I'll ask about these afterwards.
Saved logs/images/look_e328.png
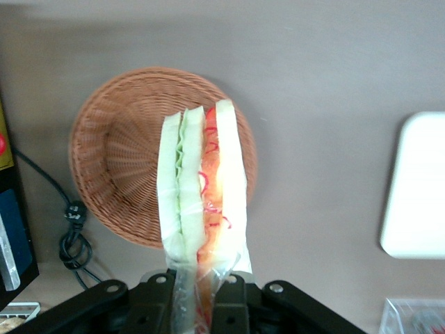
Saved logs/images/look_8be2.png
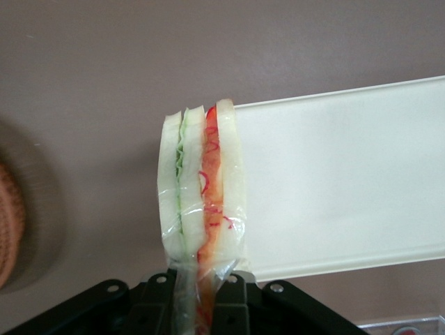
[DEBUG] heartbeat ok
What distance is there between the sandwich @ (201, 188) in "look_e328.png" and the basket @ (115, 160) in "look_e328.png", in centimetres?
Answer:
That's roughly 36.8 cm.
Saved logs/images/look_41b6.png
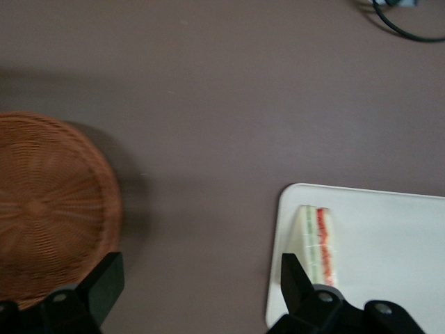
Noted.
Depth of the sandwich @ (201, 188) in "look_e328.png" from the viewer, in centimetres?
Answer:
14.1 cm, roughly.
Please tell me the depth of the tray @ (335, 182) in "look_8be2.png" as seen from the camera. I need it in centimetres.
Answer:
It's 38.9 cm away.
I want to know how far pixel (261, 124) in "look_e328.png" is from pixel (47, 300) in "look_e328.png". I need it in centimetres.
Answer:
Close to 57.3 cm.
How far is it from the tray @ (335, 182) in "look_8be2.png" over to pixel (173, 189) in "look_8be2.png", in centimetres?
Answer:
Roughly 30.4 cm.
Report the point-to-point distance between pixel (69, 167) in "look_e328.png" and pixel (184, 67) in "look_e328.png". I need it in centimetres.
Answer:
Looks like 27.1 cm.
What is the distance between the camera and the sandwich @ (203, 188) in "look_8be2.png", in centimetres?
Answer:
About 14.5 cm.
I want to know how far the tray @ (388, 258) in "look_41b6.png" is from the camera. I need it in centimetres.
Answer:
That's 46.0 cm.
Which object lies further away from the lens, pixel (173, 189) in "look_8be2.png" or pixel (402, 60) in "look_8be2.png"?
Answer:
Pixel (402, 60) in "look_8be2.png" is further.
